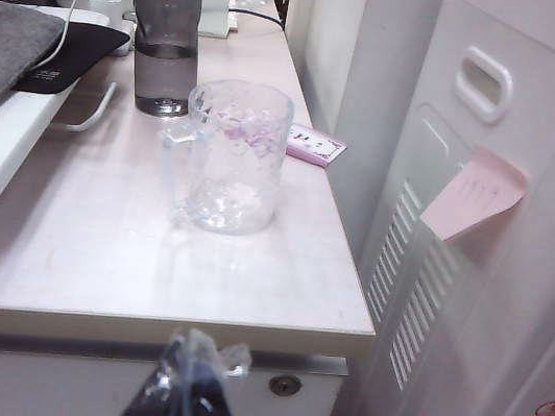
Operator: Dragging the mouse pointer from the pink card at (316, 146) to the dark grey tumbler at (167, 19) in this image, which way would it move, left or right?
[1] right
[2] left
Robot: [2]
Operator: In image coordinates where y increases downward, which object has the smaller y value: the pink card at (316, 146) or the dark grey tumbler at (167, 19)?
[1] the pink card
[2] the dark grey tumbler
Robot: [2]
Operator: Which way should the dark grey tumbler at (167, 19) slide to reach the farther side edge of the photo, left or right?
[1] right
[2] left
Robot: [1]
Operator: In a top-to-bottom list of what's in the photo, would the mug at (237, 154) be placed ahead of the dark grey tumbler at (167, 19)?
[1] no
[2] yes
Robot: [1]
